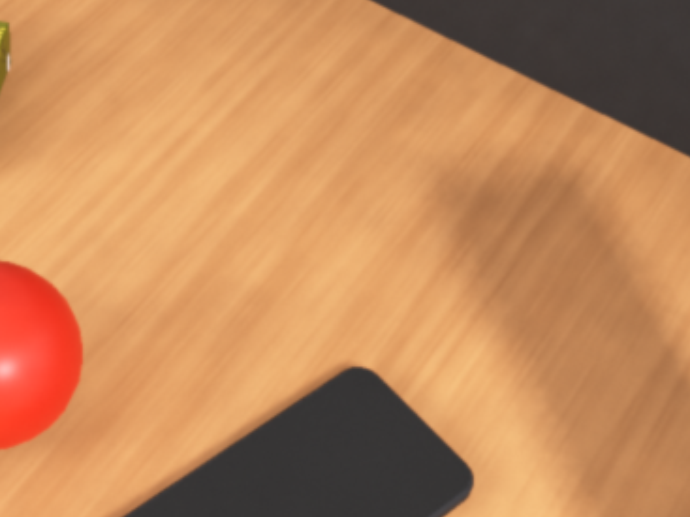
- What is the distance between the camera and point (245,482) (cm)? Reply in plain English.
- The camera is 59.3cm from point (245,482).
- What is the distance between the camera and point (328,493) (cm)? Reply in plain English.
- The camera is 59.6cm from point (328,493).
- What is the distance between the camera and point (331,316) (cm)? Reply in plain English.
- The camera is 66.1cm from point (331,316).
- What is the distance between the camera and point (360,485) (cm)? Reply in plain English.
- The camera is 60.0cm from point (360,485).
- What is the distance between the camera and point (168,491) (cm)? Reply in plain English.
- The camera is 58.5cm from point (168,491).
